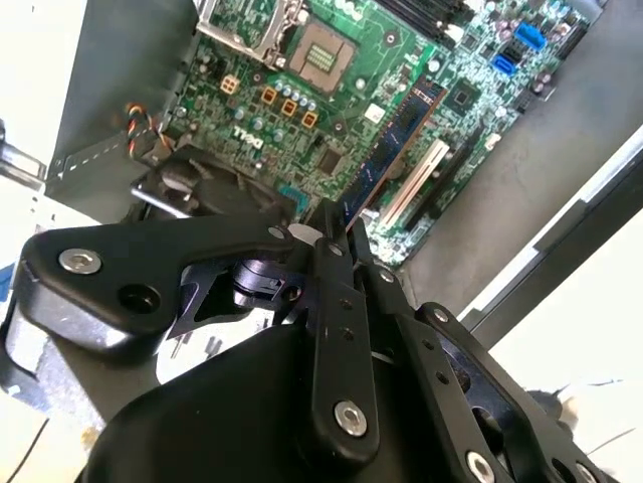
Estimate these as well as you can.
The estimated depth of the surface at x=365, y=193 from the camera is 0.151 metres.
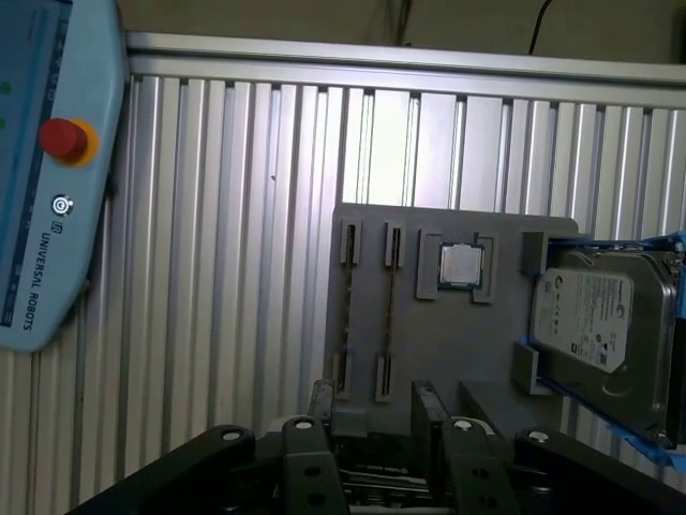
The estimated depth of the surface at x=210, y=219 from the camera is 0.364 metres.
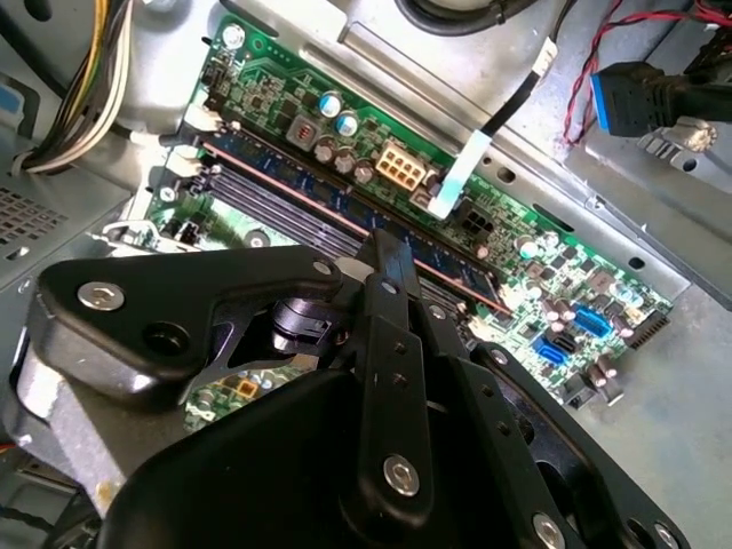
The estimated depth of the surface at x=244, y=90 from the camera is 0.179 metres.
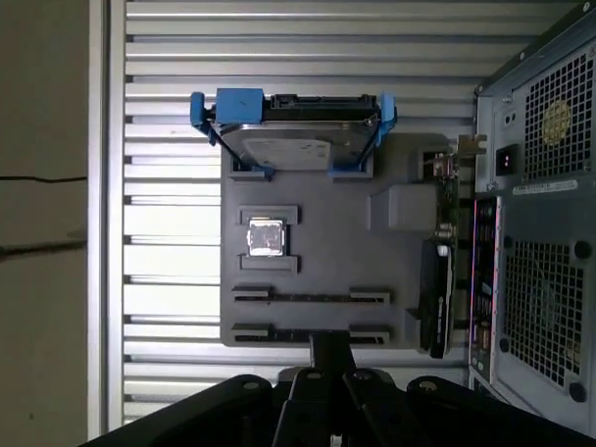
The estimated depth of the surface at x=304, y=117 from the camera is 0.222 metres.
